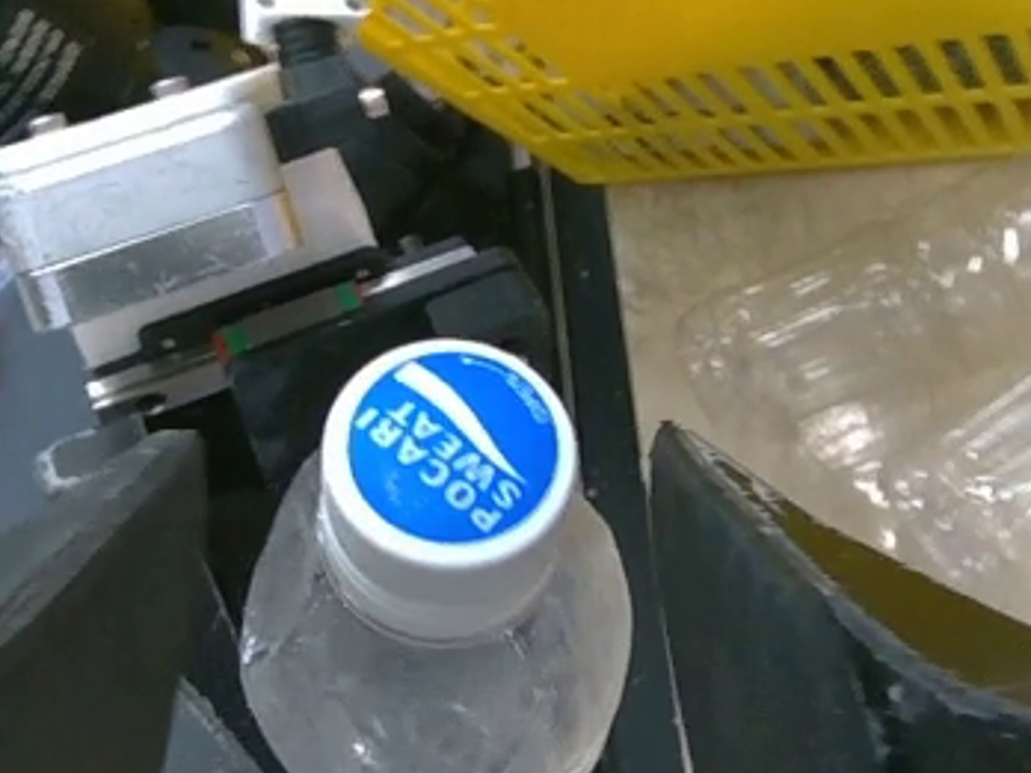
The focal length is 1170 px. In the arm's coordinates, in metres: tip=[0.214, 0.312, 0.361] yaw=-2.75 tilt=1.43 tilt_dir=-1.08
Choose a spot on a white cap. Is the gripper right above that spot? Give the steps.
White cap: at (451, 451)
Going straight down, the gripper lands at: (421, 445)
Offset right in the picture ≈ 0.012 m
Offset up in the picture ≈ -0.007 m
Picture right, in the arm's axes = (cos(yaw), sin(yaw)) = (cos(-2.75), sin(-2.75)) = (-0.924, -0.382)
Picture up, in the arm's axes = (-sin(yaw), cos(yaw)) = (0.382, -0.924)
Move = offset right · picture right + offset up · picture up = 0.012 · (-0.924, -0.382) + (-0.007) · (0.382, -0.924) = (-0.014, 0.002) m
Goal = tip + move = (0.214, 0.312) + (-0.014, 0.002) = (0.200, 0.314) m
Distance to move = √((-0.014)² + 0.002²) = 0.014 m
Lined up (within 0.02 m)? 0.014 < 0.02, so yes
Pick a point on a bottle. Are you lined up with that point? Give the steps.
Bottle: at (839, 345)
Going straight down, the gripper lands at: (421, 445)
Offset right in the picture ≈ -0.030 m (measured parallel to the ground, though from here the point appears right of the landing spot)
Offset up in the picture ≈ 0.174 m
Picture right, in the arm's axes = (cos(yaw), sin(yaw)) = (cos(-2.75), sin(-2.75)) = (-0.924, -0.382)
Picture up, in the arm's axes = (-sin(yaw), cos(yaw)) = (0.382, -0.924)
Move = offset right · picture right + offset up · picture up = -0.030 · (-0.924, -0.382) + 0.174 · (0.382, -0.924) = (0.094, -0.149) m
Goal = tip + move = (0.214, 0.312) + (0.094, -0.149) = (0.308, 0.163) m
Distance to move = √(0.094² + (-0.149)²) = 0.176 m
Lined up (within 0.02 m)? 0.176 ≥ 0.02, so no
